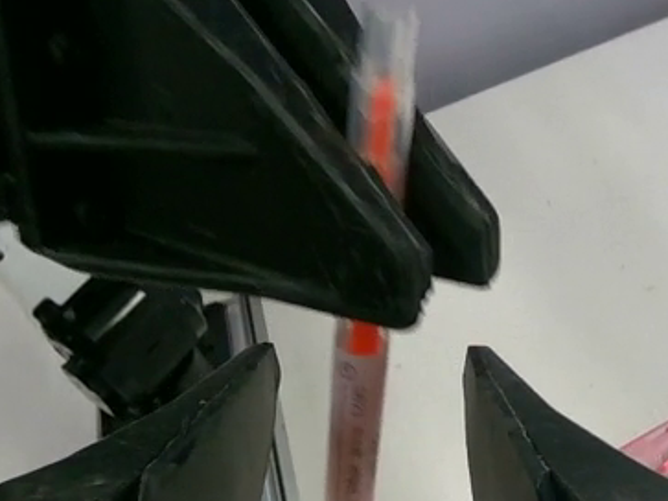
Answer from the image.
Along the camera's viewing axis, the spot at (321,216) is 10.9 centimeters out.
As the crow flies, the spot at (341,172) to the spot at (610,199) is 48.6 centimeters.
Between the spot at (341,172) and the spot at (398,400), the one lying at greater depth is the spot at (398,400).
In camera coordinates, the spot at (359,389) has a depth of 12.7 centimeters.
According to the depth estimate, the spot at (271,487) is 46.8 centimeters from the camera.
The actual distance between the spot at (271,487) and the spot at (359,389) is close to 36.7 centimeters.
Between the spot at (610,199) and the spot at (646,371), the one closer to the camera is the spot at (646,371).
